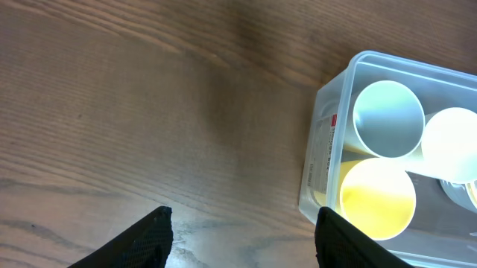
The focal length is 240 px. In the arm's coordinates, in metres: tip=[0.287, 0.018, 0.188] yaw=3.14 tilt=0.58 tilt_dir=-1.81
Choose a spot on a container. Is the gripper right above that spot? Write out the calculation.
Container: at (436, 243)
Going straight down, the gripper lands at: (213, 179)
Offset right in the picture ≈ 0.300 m
Offset up in the picture ≈ -0.085 m
Picture right, in the arm's axes = (cos(yaw), sin(yaw)) = (cos(3.14), sin(3.14)) = (-1.000, 0.002)
Picture up, in the arm's axes = (-sin(yaw), cos(yaw)) = (-0.002, -1.000)
Move = offset right · picture right + offset up · picture up = 0.300 · (-1.000, 0.002) + (-0.085) · (-0.002, -1.000) = (-0.300, 0.086) m
New position = tip + move = (0.287, 0.018) + (-0.300, 0.086) = (-0.013, 0.104) m
Length of the move = √((-0.300)² + 0.086²) = 0.312 m
Lined up (within 0.02 m)? 0.312 ≥ 0.02, so no
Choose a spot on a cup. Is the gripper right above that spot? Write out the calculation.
Cup: at (384, 125)
Going straight down, the gripper lands at: (213, 179)
Offset right in the picture ≈ 0.177 m
Offset up in the picture ≈ 0.062 m
Picture right, in the arm's axes = (cos(yaw), sin(yaw)) = (cos(3.14), sin(3.14)) = (-1.000, 0.002)
Picture up, in the arm's axes = (-sin(yaw), cos(yaw)) = (-0.002, -1.000)
Move = offset right · picture right + offset up · picture up = 0.177 · (-1.000, 0.002) + 0.062 · (-0.002, -1.000) = (-0.177, -0.062) m
New position = tip + move = (0.287, 0.018) + (-0.177, -0.062) = (0.110, -0.044) m
Length of the move = √((-0.177)² + (-0.062)²) = 0.188 m
Lined up (within 0.02 m)? 0.188 ≥ 0.02, so no
